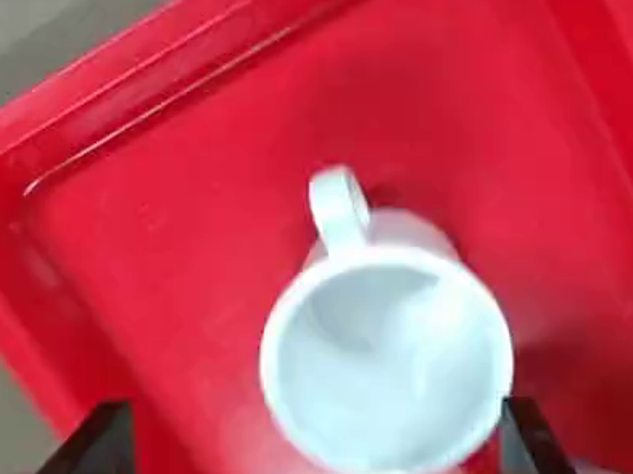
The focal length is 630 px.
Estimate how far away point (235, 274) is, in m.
0.255
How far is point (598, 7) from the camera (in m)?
0.206
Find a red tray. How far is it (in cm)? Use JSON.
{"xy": [453, 36], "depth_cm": 23.2}
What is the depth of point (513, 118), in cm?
23.9
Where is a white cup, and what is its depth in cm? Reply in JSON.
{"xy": [388, 342], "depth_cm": 22.8}
